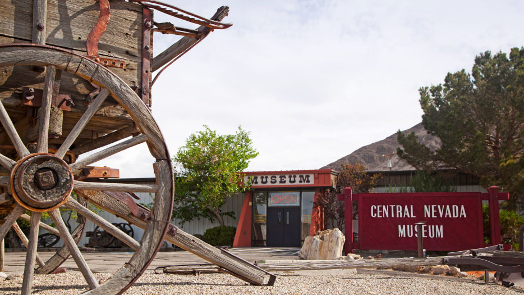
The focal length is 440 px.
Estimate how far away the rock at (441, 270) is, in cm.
832.0
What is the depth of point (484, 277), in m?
8.039
